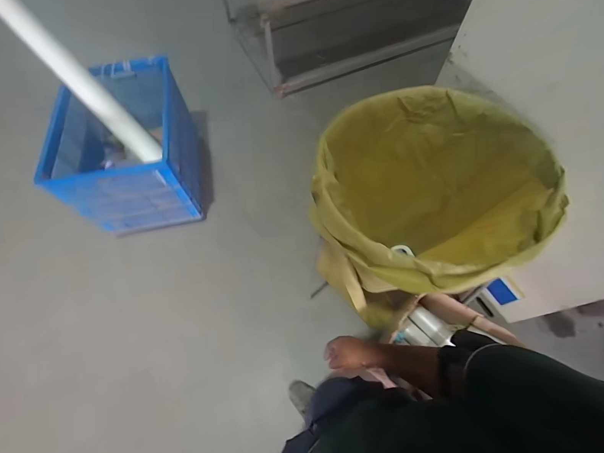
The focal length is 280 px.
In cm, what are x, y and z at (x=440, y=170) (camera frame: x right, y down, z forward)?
(51.1, -20.5, 105.2)

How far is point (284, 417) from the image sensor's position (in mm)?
1263

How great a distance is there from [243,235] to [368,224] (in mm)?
825

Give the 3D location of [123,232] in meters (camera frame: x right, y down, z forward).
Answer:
(-1.114, 0.038, 1.729)

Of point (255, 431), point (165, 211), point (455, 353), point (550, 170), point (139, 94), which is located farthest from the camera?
point (139, 94)

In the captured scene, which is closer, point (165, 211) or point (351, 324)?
point (351, 324)

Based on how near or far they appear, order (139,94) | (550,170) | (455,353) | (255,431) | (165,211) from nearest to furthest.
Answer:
(455,353) → (550,170) → (255,431) → (165,211) → (139,94)

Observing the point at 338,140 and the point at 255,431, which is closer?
the point at 338,140

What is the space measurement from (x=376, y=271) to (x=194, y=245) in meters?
1.463

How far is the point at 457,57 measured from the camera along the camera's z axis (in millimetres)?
890

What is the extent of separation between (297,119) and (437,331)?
61.02 inches

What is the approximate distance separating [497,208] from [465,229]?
0.238 meters

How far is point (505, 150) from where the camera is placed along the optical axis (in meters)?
0.772

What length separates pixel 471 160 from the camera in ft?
2.999

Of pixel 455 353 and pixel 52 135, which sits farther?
pixel 52 135

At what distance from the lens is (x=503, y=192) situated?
0.843 meters

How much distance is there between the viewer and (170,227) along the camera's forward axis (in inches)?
72.25

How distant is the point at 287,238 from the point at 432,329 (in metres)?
1.183

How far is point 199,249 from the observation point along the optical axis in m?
1.870

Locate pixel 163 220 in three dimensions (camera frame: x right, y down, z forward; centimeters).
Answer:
(-80.9, -3.7, 162.0)

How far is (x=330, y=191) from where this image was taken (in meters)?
0.758

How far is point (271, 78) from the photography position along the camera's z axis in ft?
6.473

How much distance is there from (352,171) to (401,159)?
0.269 m
